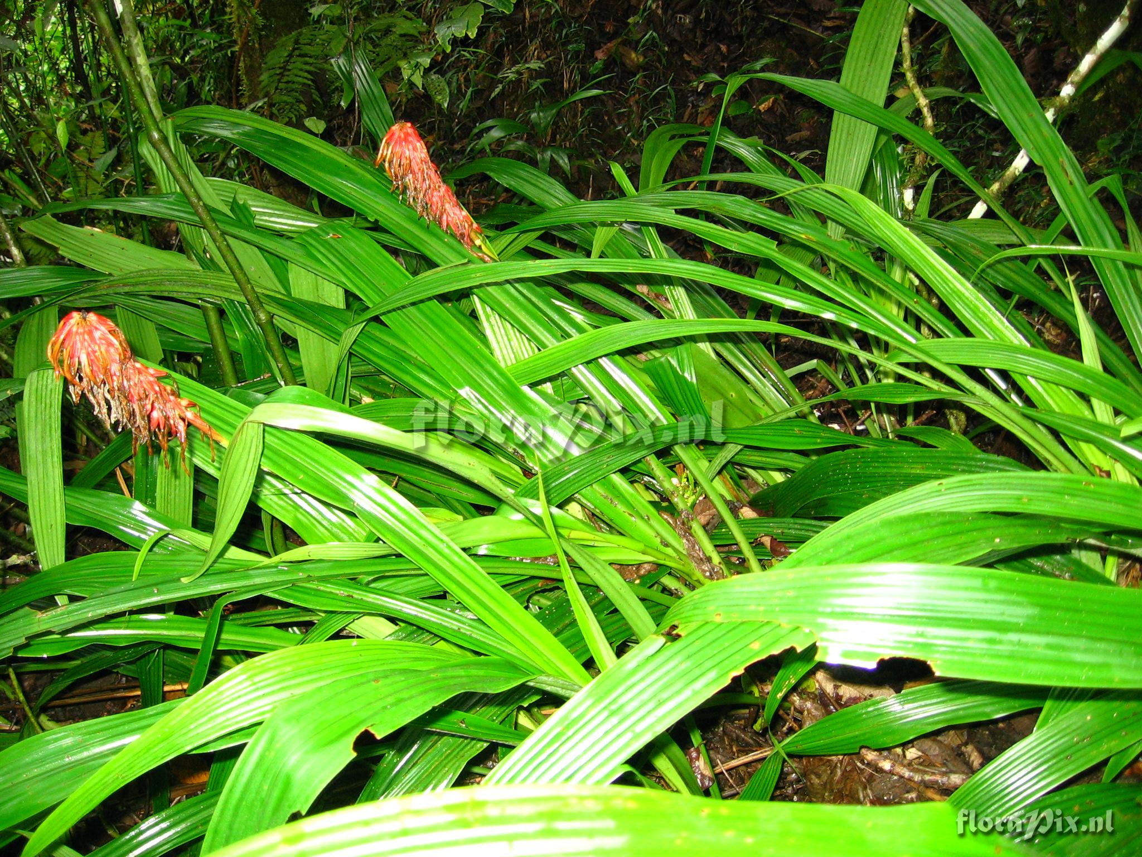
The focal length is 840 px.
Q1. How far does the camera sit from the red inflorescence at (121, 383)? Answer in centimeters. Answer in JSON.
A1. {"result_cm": 62.8}

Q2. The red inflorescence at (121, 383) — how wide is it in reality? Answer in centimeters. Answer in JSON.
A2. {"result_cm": 5.2}

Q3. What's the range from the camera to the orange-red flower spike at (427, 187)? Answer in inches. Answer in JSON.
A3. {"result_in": 33.6}

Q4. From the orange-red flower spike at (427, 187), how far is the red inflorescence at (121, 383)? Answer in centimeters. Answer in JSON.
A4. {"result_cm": 36.3}

